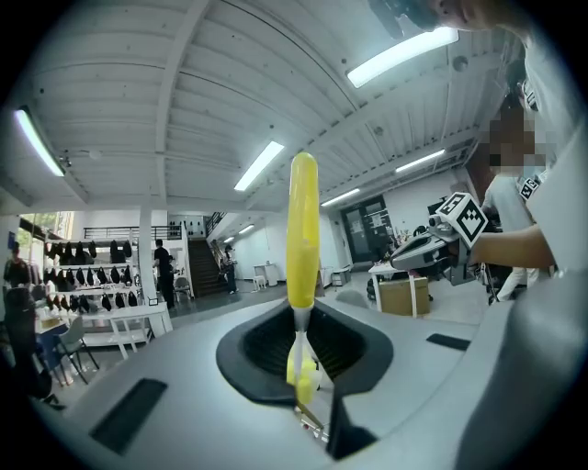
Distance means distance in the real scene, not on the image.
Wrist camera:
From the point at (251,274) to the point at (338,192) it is 4.9 metres.
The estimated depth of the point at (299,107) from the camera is 1.4 metres.
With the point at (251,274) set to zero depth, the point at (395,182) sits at -1.9 metres.
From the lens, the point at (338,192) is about 4.0 metres away.
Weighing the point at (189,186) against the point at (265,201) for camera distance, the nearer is the point at (189,186).
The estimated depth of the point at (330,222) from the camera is 5.1 metres.
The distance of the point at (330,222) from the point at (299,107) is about 4.1 metres.
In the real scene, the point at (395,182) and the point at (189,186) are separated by 5.9 metres, point to point.
